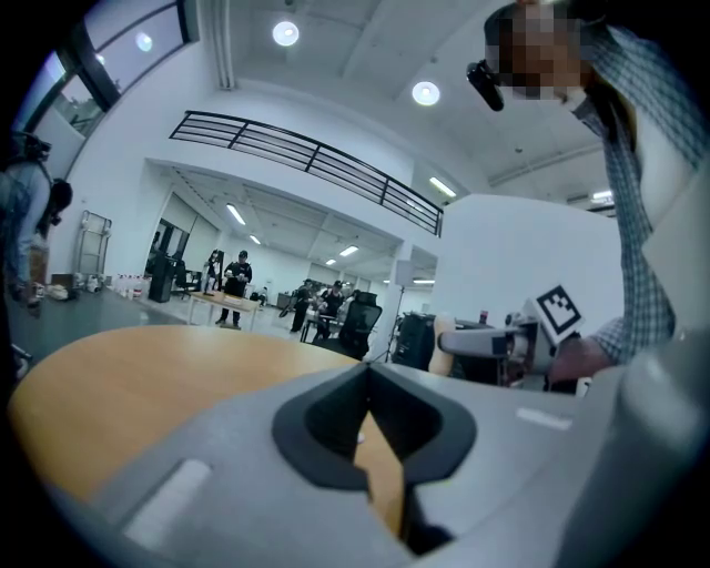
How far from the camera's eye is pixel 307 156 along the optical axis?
2381 mm

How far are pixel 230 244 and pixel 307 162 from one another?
10.752 feet

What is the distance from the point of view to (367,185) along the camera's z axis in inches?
111.82

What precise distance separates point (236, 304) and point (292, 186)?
1.899 meters

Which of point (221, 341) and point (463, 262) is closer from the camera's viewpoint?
point (221, 341)

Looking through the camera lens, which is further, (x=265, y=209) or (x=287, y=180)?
(x=265, y=209)

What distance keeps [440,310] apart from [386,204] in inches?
86.18

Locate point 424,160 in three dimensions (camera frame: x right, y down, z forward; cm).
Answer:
(151.1, -279.0, 322.5)

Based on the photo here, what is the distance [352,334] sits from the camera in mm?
1902

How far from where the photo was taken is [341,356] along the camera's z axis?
27.74 inches

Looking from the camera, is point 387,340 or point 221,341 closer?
point 221,341

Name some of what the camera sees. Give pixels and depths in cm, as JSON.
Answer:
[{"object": "mezzanine railing", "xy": [311, 161], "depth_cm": 240.4}]

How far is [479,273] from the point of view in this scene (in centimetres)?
230.3

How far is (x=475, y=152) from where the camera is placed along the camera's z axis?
3.015 m

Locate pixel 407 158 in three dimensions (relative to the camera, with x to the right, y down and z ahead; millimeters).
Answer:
(1115, -2812, 3238)

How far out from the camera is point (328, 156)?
8.127 ft

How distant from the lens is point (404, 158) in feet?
10.513

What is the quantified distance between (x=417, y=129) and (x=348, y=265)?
3.702 metres
